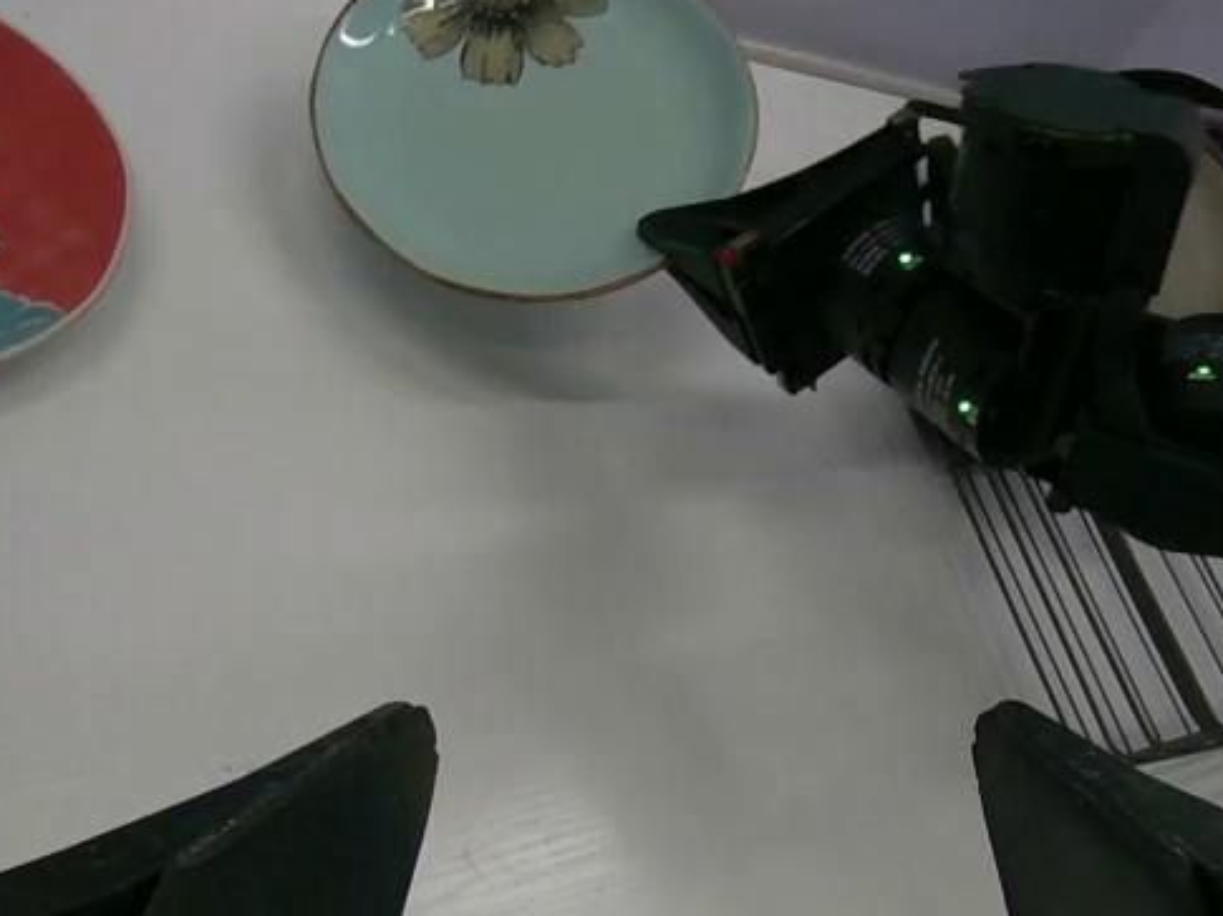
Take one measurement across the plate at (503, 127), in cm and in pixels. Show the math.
Real span ~ 19.6 cm
Edge pixels: (316, 143), (755, 143)
Span in pixels = 755 - 316 = 439 px
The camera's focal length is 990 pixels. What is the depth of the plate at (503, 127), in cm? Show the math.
Distance from the camera = focal length * real span / span in pixels = 990 * 19.6 / 439 = 44.2 cm
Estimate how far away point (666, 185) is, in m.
0.456
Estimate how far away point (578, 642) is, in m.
0.431
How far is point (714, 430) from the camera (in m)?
0.528
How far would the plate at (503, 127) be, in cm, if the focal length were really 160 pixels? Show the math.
Distance from the camera = focal length * real span / span in pixels = 160 * 19.6 / 439 = 7.1 cm
